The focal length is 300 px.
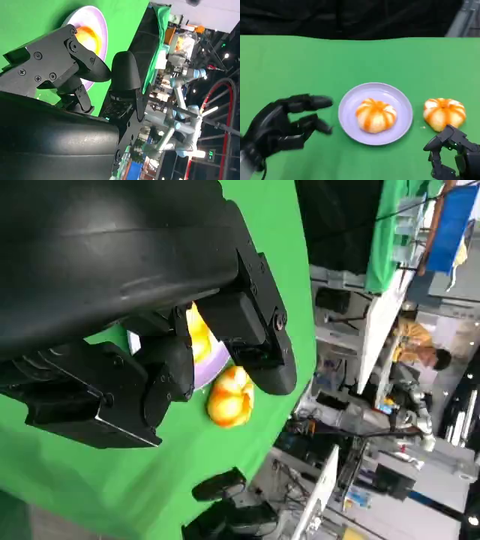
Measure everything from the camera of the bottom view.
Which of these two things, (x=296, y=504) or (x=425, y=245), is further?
(x=296, y=504)

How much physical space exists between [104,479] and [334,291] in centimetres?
211.5

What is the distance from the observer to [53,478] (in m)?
0.28

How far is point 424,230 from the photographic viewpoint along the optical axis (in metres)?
0.86

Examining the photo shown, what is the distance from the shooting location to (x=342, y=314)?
219.1cm

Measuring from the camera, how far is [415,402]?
180.7cm

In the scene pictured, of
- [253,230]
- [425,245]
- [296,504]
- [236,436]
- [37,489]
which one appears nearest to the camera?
[37,489]

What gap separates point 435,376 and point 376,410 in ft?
7.73

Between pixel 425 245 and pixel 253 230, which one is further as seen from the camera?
pixel 425 245

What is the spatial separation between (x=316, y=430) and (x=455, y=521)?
1.12 meters

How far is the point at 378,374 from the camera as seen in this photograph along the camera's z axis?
2.10 m

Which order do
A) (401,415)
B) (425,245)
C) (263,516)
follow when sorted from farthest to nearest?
(401,415), (425,245), (263,516)

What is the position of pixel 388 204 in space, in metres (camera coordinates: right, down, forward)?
(0.367, -0.399, 0.745)

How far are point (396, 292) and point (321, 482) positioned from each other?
0.91m

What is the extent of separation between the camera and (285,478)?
8.514 ft

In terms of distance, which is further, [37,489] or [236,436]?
[236,436]

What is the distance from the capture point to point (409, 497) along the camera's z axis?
7.115 ft

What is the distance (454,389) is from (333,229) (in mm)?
3880

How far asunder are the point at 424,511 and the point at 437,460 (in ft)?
1.82

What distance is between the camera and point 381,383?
2055 mm

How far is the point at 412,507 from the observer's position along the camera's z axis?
213.4cm

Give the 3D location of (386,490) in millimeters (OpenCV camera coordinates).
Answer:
(1044, 956, 2146)

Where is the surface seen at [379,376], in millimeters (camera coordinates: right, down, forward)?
(958, 106, 2079)
